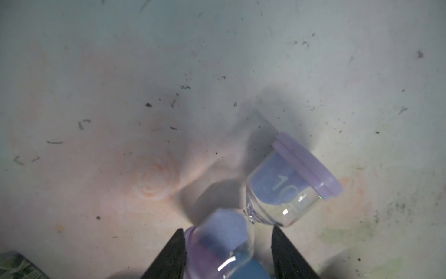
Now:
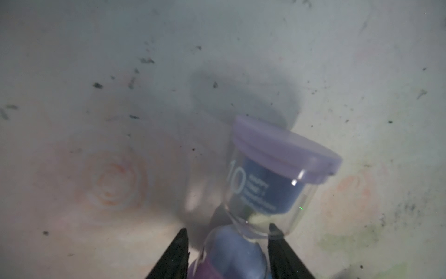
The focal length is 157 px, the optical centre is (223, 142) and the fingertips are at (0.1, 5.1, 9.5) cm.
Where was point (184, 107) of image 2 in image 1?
[211, 121]
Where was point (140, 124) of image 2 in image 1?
[177, 133]
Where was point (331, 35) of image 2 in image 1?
[325, 66]
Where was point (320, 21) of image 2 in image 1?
[316, 56]
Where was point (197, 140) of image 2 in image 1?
[219, 145]
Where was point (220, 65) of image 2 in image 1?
[239, 90]
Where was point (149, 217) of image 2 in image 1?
[179, 207]
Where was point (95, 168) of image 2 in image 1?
[140, 167]
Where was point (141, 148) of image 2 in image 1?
[176, 152]
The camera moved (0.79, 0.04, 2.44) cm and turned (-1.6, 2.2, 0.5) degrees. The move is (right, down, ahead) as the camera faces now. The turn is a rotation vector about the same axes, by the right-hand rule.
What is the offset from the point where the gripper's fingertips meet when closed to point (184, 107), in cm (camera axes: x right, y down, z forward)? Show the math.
Same point in image 1: (211, 121)
Lens distortion: small
Corrected for the turn = (211, 121) rotated by (1.6, -2.2, -0.5) degrees = (205, 117)
Disparity in x = 205 - 184 = 21 px
Pixels from centre = 205 - 223 = -18 px
Depth = (focal length × move right - pixels from centre × move ahead) / disparity = (157 × 0.79 - (-18) × 2.44) / 21 = (124.03 - (-43.92)) / 21 = 167.95 / 21 = 8.0 cm
Right of the camera = (x - centre x) × depth / focal length = (184 - 223) × 8.0 / 157 = -2.0 cm
Down from the camera = (y - centre y) × depth / focal length = (107 - 142) × 8.0 / 157 = -1.8 cm
Offset = (right, down, depth) - fingertips = (-2.0, -1.8, 8.0) - (0.1, 5.1, 9.5) = (-2.1, -6.9, -1.5) cm
Would the fingertips close on that exact spot? no
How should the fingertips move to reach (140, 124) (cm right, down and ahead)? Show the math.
Same point in image 1: (177, 133)
Lens distortion: small
Corrected for the turn = (177, 133) rotated by (1.6, -2.2, -0.5) degrees = (170, 129)
Disparity in x = 170 - 140 = 30 px
Pixels from centre = 170 - 223 = -53 px
Depth = (focal length × move right - pixels from centre × move ahead) / disparity = (157 × 0.79 - (-53) × 2.44) / 30 = (124.03 - (-129.32)) / 30 = 253.35 / 30 = 8.4 cm
Right of the camera = (x - centre x) × depth / focal length = (140 - 223) × 8.4 / 157 = -4.4 cm
Down from the camera = (y - centre y) × depth / focal length = (124 - 142) × 8.4 / 157 = -1.0 cm
Offset = (right, down, depth) - fingertips = (-4.4, -1.0, 8.4) - (0.1, 5.1, 9.5) = (-4.5, -6.1, -1.1) cm
Would the fingertips close on that exact spot? no
